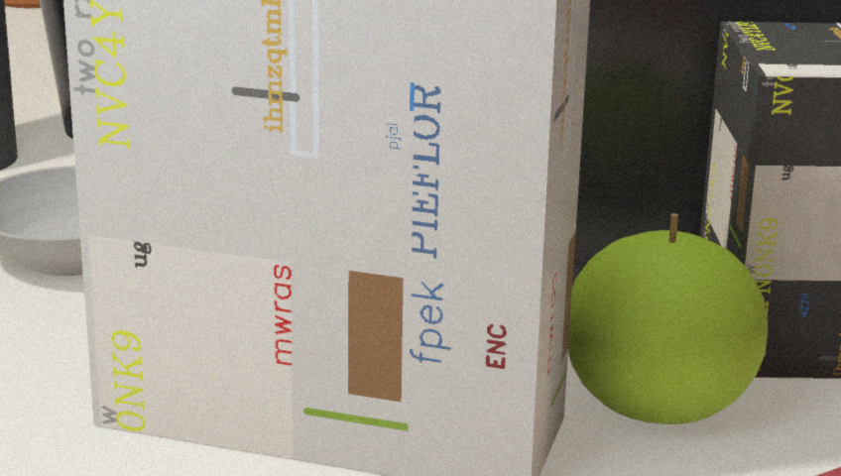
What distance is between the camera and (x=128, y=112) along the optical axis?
1.648 feet

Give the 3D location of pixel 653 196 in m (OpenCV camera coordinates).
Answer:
(0.099, -0.017, 0.656)

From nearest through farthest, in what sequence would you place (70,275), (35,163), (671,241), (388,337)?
(388,337), (671,241), (70,275), (35,163)

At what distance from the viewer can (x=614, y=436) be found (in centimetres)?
55.4

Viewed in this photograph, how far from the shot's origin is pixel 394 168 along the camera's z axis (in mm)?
483

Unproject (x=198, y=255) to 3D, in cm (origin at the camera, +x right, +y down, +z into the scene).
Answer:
(-7.4, 0.6, 51.5)

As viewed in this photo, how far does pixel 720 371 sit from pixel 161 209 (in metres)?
0.198

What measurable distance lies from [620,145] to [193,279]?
21.2 cm

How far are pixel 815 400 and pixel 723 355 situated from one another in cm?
7.3

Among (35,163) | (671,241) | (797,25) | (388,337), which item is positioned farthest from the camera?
(35,163)

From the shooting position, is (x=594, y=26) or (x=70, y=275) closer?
(x=594, y=26)

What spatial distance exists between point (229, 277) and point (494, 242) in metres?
0.093

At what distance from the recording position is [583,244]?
666mm

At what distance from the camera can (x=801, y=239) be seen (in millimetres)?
576

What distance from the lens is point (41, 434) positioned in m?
0.548

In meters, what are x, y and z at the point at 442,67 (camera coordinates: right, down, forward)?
(0.007, -0.051, 0.466)

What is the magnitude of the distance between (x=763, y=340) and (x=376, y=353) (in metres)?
0.140

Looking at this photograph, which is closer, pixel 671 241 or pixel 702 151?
pixel 671 241

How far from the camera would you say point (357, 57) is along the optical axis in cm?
47.3

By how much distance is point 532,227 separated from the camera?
1.565 ft

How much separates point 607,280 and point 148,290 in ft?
0.521

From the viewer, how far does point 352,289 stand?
1.650 feet
